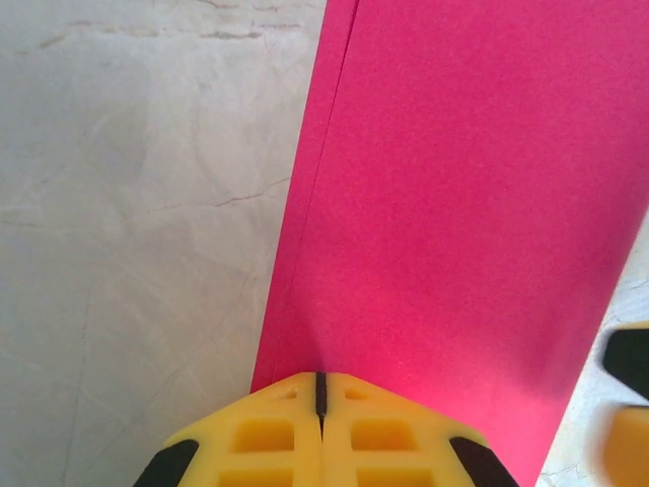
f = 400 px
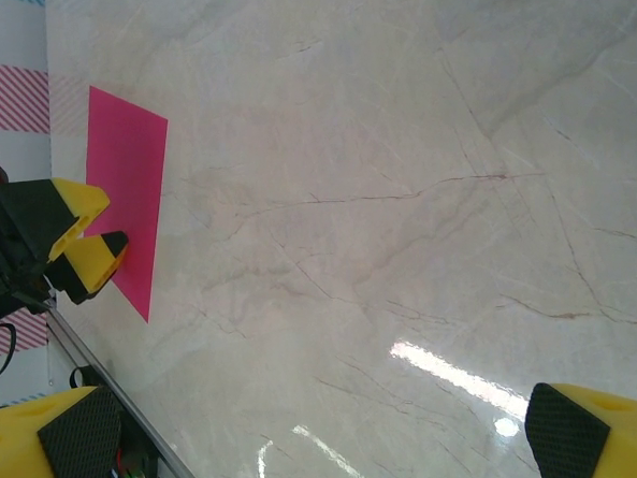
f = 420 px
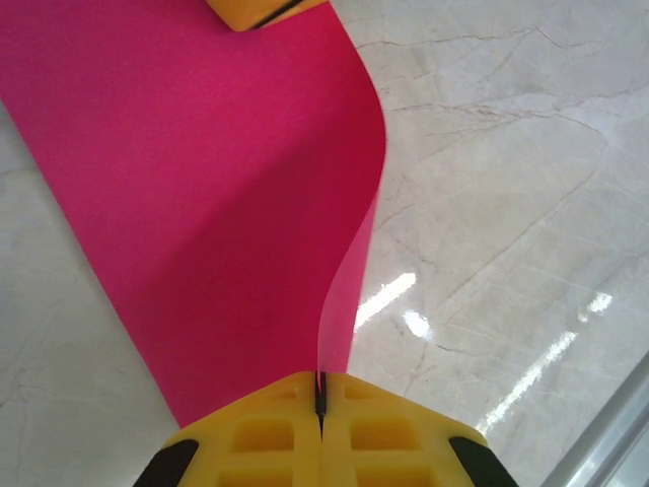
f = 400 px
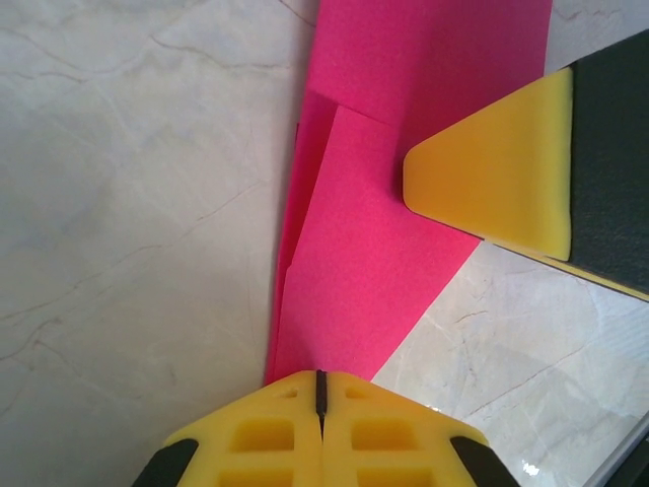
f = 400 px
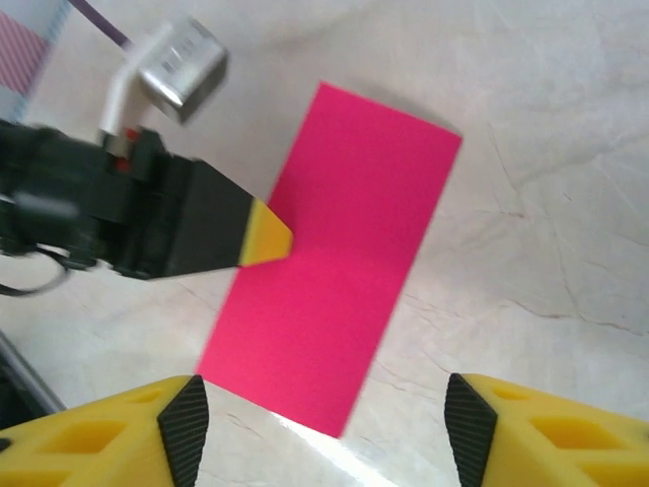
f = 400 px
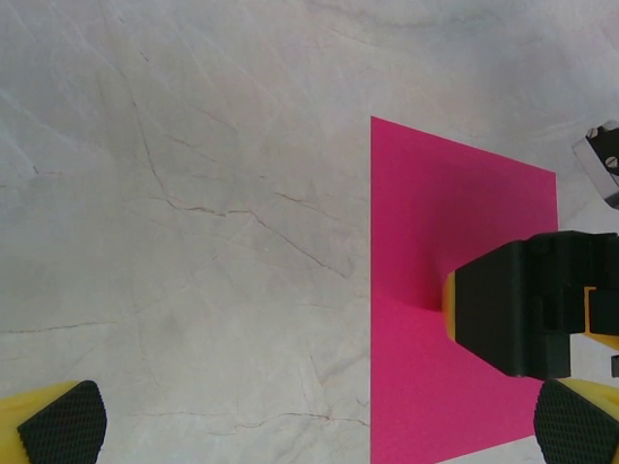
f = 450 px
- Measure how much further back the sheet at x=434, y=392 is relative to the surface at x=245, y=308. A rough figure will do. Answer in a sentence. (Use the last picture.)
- With the surface at x=245, y=308 set to zero depth, the sheet at x=434, y=392 sits at 2 inches.
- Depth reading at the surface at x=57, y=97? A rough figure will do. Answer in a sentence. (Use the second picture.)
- The estimated depth of the surface at x=57, y=97 from the camera is 22 inches.
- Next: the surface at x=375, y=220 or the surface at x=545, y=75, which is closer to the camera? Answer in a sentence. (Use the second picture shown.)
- In the comparison between the surface at x=375, y=220 and the surface at x=545, y=75, the closer to the camera is the surface at x=545, y=75.
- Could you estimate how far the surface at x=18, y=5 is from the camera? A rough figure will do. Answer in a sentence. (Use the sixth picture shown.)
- Along the camera's viewing axis, the surface at x=18, y=5 is 6 inches out.
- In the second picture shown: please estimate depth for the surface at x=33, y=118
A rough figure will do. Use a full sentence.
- The distance between the camera and the surface at x=33, y=118 comes out to 24 inches.
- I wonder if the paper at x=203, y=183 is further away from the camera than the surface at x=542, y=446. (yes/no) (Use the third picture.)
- no
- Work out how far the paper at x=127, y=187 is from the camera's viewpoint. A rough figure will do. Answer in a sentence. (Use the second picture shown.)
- The z-distance from the camera to the paper at x=127, y=187 is 16 inches.
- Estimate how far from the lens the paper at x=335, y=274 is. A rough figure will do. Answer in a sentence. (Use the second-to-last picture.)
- The paper at x=335, y=274 appears at a camera distance of 10 inches.
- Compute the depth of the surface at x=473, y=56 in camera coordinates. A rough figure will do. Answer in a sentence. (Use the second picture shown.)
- From the lens, the surface at x=473, y=56 is about 6 inches away.
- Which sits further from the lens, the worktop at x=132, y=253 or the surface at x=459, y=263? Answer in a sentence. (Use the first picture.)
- For the surface at x=459, y=263 versus the worktop at x=132, y=253, the deeper object is the surface at x=459, y=263.
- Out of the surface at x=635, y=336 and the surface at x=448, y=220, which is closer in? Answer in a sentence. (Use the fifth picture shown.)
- Between the surface at x=635, y=336 and the surface at x=448, y=220, the one that comes first in depth is the surface at x=635, y=336.
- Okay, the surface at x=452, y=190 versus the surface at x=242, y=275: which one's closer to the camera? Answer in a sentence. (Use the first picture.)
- Of the surface at x=452, y=190 and the surface at x=242, y=275, the one in front from the camera's view is the surface at x=242, y=275.
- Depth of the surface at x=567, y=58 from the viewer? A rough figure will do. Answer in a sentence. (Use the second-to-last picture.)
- The range from the camera to the surface at x=567, y=58 is 9 inches.
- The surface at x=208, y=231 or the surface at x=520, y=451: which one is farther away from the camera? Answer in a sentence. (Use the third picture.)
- Of the surface at x=208, y=231 and the surface at x=520, y=451, the one sitting further away is the surface at x=520, y=451.
